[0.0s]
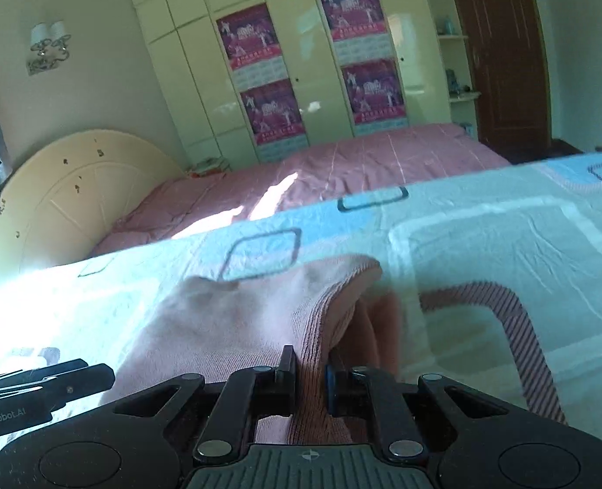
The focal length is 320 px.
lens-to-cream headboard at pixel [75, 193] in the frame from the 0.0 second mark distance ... 1.377 metres
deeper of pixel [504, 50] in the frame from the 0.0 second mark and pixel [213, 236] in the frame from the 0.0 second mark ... pixel [504, 50] in the frame from the 0.0 second mark
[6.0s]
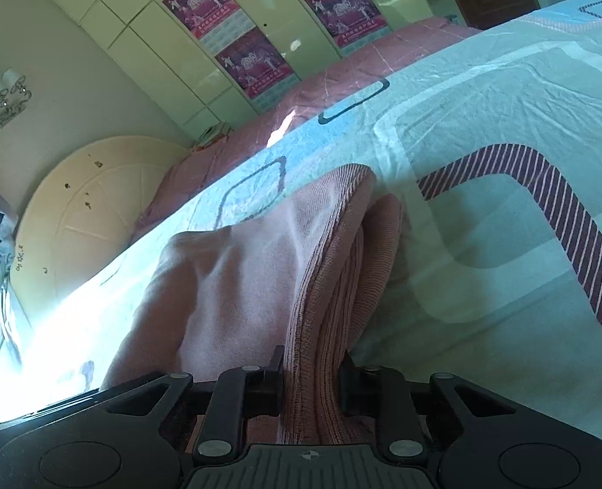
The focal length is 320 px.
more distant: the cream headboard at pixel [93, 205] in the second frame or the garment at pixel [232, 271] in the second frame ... the cream headboard
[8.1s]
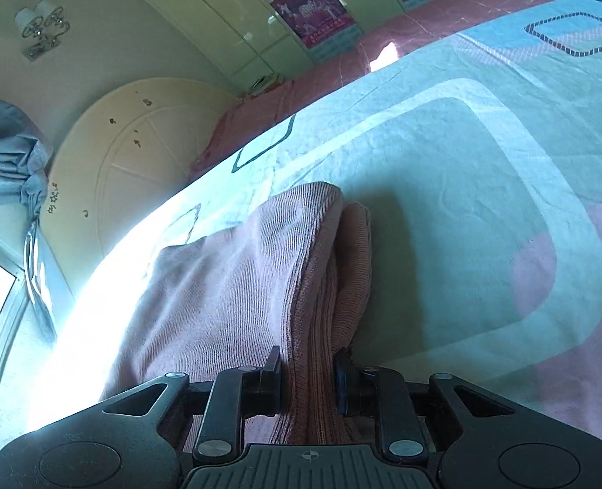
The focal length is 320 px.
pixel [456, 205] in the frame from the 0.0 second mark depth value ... 0.385 metres
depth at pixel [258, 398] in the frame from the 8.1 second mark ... 0.087 metres
